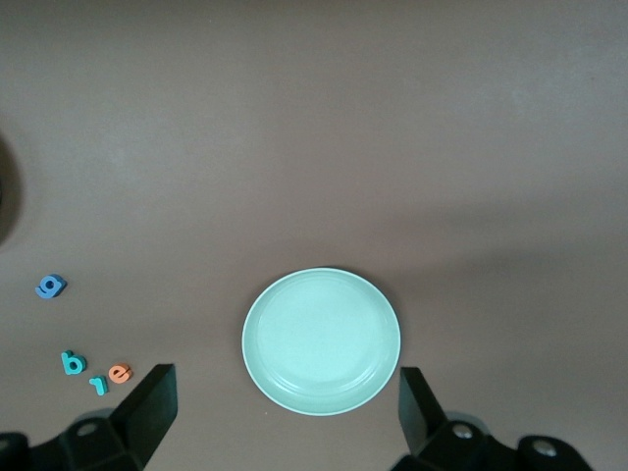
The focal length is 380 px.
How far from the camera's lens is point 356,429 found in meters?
0.522

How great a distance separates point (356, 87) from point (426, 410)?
1.314 ft

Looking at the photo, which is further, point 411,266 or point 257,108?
point 411,266

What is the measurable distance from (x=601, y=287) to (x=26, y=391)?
77.9 cm

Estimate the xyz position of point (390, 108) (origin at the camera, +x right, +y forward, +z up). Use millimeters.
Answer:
(87, 448, 152)

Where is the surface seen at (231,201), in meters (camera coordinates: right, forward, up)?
(-0.105, 0.468, 0.044)

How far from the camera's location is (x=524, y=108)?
0.448 m

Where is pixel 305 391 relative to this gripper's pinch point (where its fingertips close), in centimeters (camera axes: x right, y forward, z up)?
(-0.3, 33.9, -14.5)

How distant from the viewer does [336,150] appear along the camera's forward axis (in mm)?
457

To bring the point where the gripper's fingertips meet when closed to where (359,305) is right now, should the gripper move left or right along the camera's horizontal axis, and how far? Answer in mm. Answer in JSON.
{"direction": "right", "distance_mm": 66}

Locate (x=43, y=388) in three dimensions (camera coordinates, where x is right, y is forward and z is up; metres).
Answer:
(-0.372, 0.513, -0.206)

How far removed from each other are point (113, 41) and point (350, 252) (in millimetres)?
374

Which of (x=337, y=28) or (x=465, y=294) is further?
(x=465, y=294)

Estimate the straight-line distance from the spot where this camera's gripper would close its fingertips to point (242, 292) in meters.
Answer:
0.335

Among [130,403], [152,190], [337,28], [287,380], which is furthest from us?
[287,380]

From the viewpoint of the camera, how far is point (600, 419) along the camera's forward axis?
0.518m

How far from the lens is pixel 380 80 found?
1.453 feet

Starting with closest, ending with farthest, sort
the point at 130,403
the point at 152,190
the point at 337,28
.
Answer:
1. the point at 130,403
2. the point at 337,28
3. the point at 152,190

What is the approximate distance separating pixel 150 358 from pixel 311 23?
0.468 metres

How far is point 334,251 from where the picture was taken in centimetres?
47.8

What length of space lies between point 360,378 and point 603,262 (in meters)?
0.345

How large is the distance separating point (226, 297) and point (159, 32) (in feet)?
1.069

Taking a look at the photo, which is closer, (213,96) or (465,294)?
(213,96)

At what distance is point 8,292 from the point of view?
0.489 metres

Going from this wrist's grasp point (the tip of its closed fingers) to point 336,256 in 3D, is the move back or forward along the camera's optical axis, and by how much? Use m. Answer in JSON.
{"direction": "forward", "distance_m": 0.316}

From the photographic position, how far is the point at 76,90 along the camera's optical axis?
17.55 inches

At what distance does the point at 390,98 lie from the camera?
446mm
